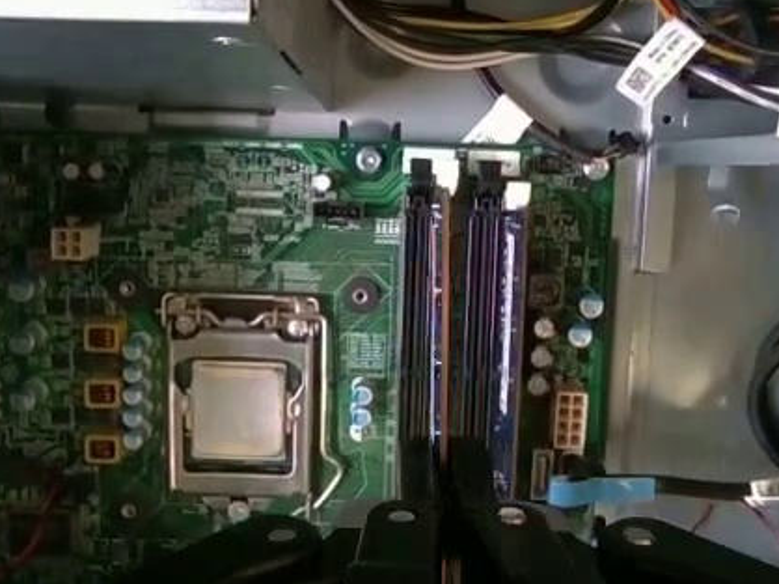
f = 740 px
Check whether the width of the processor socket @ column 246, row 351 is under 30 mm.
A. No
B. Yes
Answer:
A
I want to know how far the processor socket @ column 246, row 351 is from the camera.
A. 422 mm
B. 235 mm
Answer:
B
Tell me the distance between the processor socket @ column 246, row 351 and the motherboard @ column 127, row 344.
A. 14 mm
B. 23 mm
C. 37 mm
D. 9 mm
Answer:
C
